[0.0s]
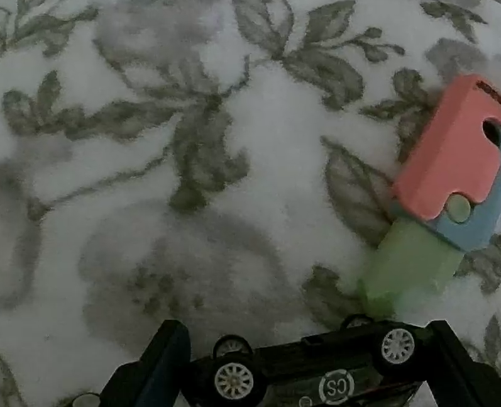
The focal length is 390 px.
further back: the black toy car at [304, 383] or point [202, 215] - point [202, 215]
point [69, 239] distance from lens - 5 inches
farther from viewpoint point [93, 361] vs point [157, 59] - point [157, 59]
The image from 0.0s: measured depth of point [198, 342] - 5 inches
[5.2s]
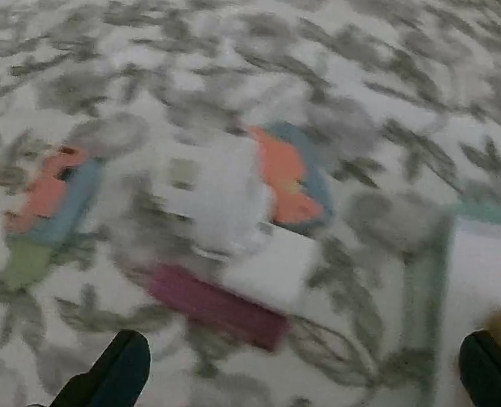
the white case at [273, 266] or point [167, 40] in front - the white case at [273, 266]
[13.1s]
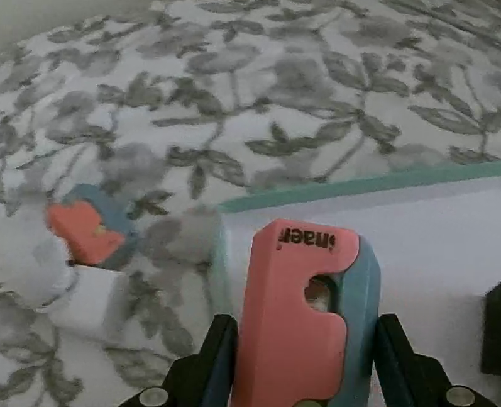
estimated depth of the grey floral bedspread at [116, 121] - 13 inches
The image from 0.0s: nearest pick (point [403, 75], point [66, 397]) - point [66, 397]
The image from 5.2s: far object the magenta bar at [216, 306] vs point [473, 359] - the magenta bar at [216, 306]
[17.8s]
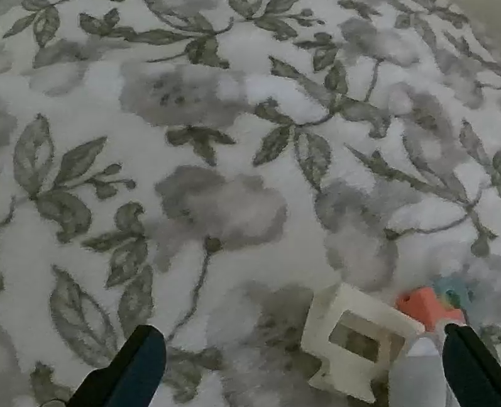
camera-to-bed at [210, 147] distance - 8 inches
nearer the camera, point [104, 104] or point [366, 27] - point [104, 104]
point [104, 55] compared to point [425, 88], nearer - point [104, 55]
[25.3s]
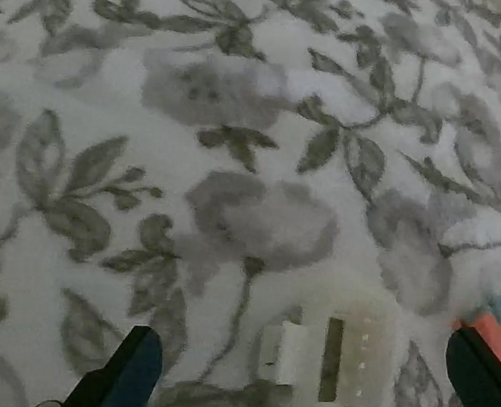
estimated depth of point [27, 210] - 6 inches
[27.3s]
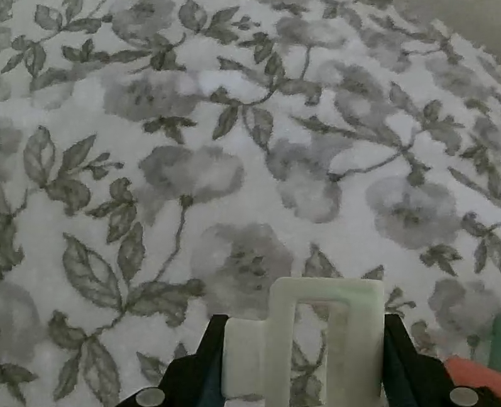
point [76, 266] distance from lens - 9 inches
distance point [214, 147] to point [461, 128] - 9 inches
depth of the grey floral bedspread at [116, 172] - 10 inches
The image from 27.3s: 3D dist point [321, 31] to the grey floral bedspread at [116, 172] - 9 inches
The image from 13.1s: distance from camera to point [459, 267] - 9 inches
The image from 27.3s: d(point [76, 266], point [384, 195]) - 8 inches
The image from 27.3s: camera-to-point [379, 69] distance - 13 inches
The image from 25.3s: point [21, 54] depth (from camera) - 7 inches
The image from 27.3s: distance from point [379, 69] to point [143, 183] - 9 inches
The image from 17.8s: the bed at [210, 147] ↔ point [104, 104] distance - 3 inches
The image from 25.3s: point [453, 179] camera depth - 8 inches
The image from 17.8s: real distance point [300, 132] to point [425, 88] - 5 inches
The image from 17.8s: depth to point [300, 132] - 9 inches
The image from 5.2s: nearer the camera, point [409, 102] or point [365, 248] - point [365, 248]
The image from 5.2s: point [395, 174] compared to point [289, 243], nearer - point [289, 243]
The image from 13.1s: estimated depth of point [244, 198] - 9 inches
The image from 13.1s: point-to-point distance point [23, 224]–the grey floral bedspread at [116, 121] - 5 inches
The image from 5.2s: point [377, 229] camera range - 9 inches
